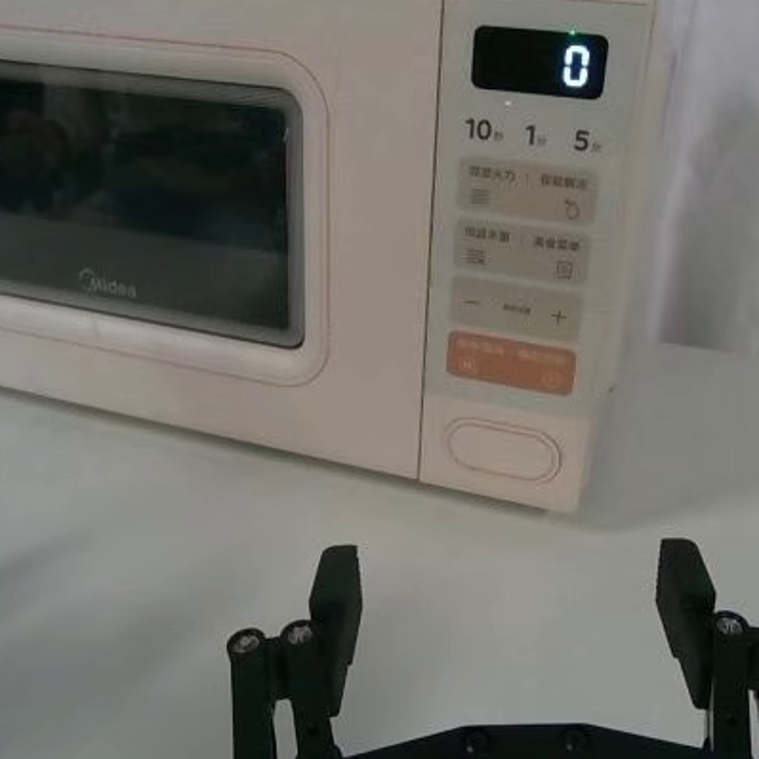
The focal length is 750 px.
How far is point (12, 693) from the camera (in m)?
0.265
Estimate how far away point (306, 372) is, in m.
0.375
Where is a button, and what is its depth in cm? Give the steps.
Pixel: (502, 447)
Opposite edges: (444, 439), (559, 462)
Span in pixels = sqrt((559 - 444)**2 + (462 - 439)**2) = 117 px
Physical span ~ 5.6 cm
Depth = focal length * physical span / span in pixels = 750 * 5.6 / 117 = 35.9 cm
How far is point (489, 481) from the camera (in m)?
0.367
